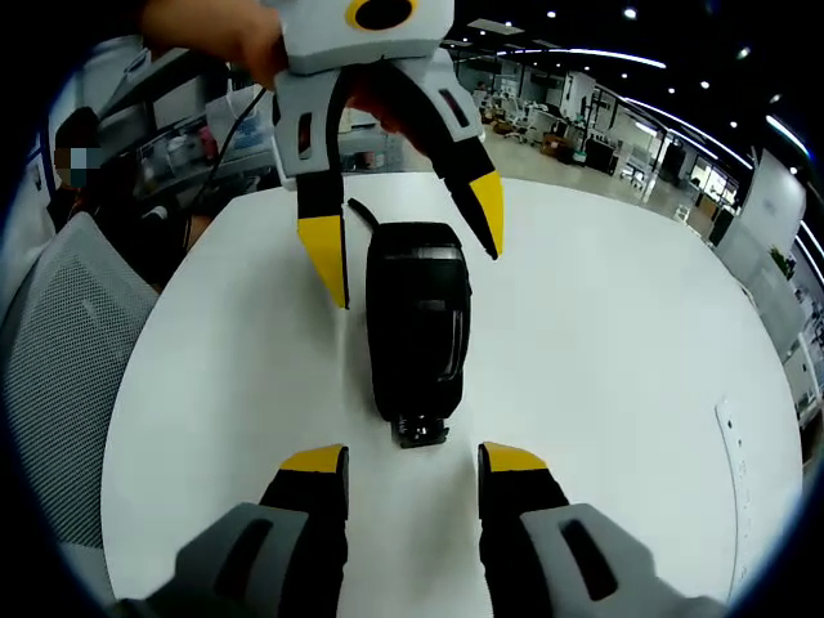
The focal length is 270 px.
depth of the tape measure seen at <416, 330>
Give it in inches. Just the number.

4.4

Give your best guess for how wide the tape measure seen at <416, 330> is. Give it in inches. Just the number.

1.8

